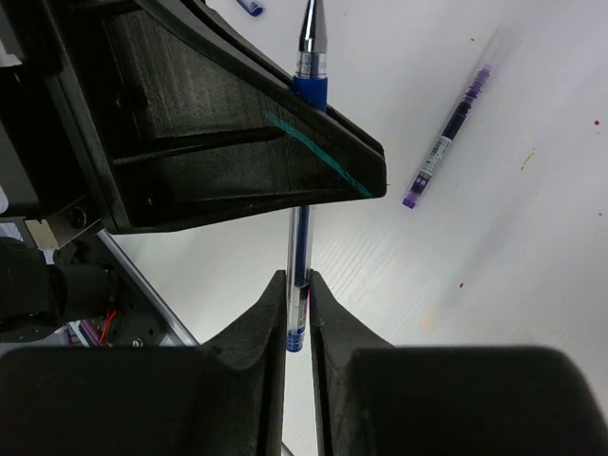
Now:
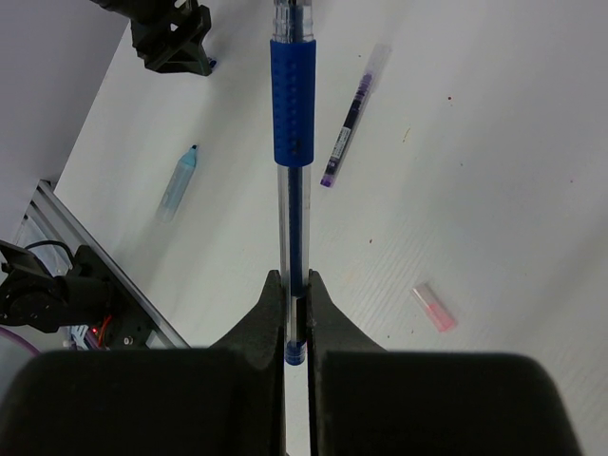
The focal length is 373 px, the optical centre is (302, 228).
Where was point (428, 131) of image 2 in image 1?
[560, 162]
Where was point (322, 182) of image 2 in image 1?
[405, 202]
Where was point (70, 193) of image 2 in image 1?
hidden
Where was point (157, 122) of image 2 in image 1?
hidden
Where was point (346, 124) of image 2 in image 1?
[445, 133]
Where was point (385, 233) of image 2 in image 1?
[483, 279]
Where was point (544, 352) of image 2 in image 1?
out of view
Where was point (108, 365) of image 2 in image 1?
on the gripper
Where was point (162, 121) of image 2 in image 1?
hidden
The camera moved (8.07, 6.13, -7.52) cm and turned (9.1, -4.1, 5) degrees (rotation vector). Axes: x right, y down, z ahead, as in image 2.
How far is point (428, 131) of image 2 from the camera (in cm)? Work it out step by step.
Same point in image 1: (560, 162)
Lens distortion: small
With the camera's turn undone = (560, 162) rotated by (-9.1, 4.1, -5) degrees = (591, 196)
Shift in x = 591 - 428 = 163 px
Pixels from centre = 591 - 302 = 289 px
Depth = (focal length · move right - pixels from centre · move ahead) / shift = (373 · 8.07 - 289 · (-7.52)) / 163 = (3010.11 - (-2173.28)) / 163 = 5183.39 / 163 = 31.8 cm
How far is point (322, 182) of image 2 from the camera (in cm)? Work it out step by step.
Same point in image 1: (405, 202)
Lens distortion: small
With the camera's turn undone = (405, 202) rotated by (-9.1, 4.1, -5) degrees = (434, 251)
Shift in x = 434 - 322 = 112 px
Pixels from centre = 434 - 302 = 132 px
Depth = (focal length · move right - pixels from centre · move ahead) / shift = (373 · 8.07 - 132 · (-7.52)) / 112 = (3010.11 - (-992.64)) / 112 = 4002.75 / 112 = 35.7 cm
